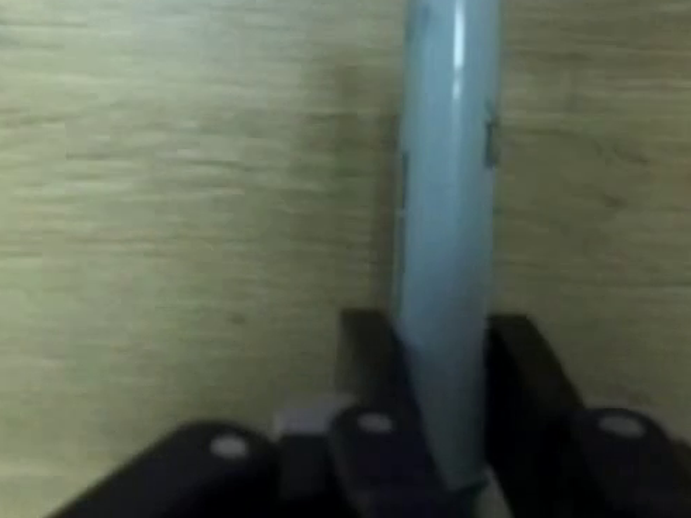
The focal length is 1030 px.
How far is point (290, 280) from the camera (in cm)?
28.8
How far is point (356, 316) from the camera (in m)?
0.166
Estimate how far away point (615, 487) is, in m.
0.115
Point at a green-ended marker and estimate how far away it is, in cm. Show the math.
Position in the image: (451, 172)
Opposite edges: (399, 194), (492, 197)
Size in the image = sqrt((492 - 399)^2 + (197 - 194)^2) = 93 px
Real size ≈ 1.4 cm
Depth = focal length * real size / size in the image = 1030 * 1.4 / 93 = 15.5 cm
